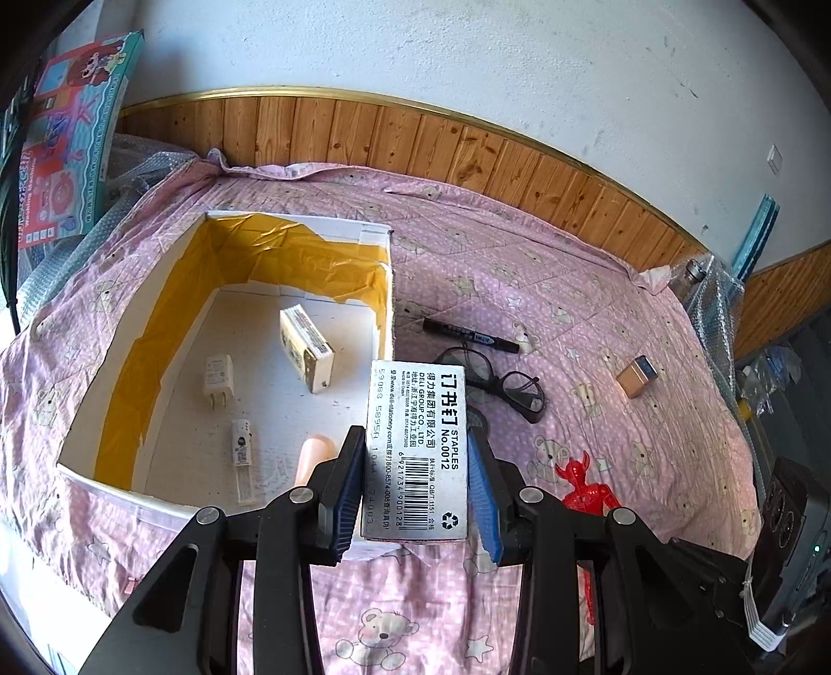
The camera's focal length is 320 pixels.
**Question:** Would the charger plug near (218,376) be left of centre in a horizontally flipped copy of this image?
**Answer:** no

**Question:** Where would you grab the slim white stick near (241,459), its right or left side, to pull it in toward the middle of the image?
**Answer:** right

